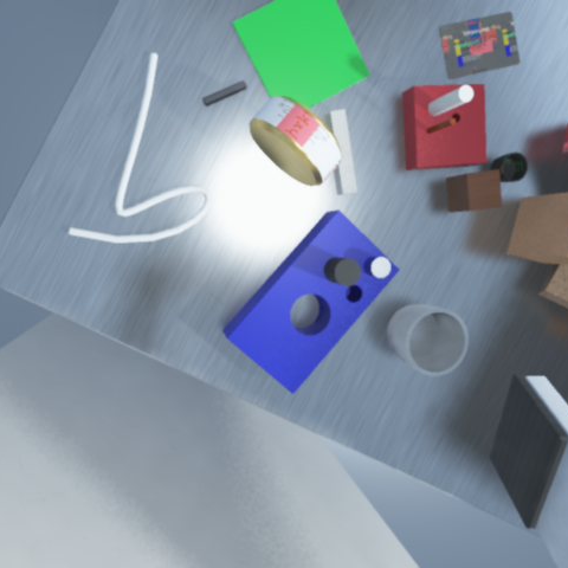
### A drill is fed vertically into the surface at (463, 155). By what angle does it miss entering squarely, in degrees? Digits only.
0

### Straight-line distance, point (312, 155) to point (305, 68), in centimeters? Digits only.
12.6

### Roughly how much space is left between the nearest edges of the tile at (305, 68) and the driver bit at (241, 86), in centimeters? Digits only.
1.7

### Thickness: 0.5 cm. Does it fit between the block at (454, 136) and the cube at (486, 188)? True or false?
true

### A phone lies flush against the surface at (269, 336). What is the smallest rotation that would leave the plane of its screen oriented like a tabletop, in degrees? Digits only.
0

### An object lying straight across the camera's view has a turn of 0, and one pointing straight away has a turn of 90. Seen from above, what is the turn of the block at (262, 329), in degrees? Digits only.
48

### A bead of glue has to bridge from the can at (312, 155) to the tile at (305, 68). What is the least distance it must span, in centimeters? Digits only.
0.6

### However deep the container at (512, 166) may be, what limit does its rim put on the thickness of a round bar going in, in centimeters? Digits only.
2.8

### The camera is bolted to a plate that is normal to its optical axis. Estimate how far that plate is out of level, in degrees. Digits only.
15

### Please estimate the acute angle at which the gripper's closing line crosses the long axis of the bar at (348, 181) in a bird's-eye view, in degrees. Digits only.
79

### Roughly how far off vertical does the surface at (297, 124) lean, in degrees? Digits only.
75

